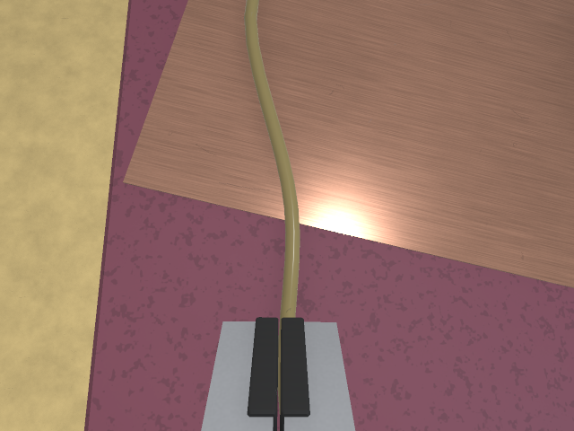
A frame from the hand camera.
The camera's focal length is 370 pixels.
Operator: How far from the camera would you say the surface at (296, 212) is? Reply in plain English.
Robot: It's about 14.2 cm away.
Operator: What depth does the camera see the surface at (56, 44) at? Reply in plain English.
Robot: Somewhere near 104.2 cm.
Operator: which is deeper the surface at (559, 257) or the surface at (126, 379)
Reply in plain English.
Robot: That would be the surface at (559, 257).
